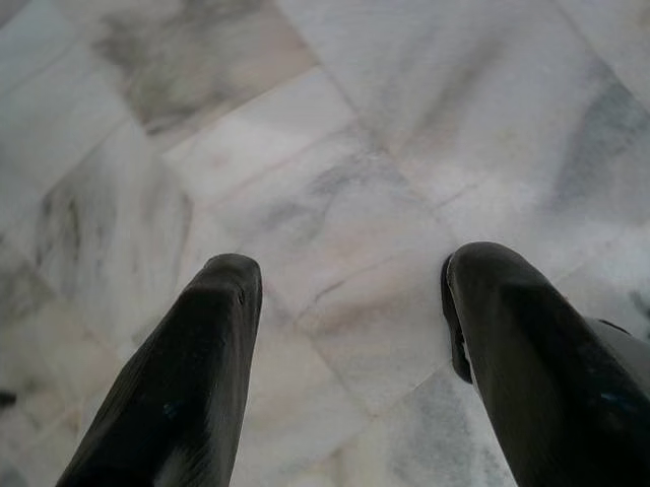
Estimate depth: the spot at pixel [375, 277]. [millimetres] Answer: 637 mm.
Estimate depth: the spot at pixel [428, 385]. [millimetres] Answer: 623 mm.
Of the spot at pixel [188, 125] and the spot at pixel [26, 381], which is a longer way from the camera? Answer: The spot at pixel [26, 381].
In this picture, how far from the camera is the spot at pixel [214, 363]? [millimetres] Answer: 61 mm.
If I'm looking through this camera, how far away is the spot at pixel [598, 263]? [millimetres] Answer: 597 mm.
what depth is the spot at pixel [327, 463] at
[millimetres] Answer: 649 mm.
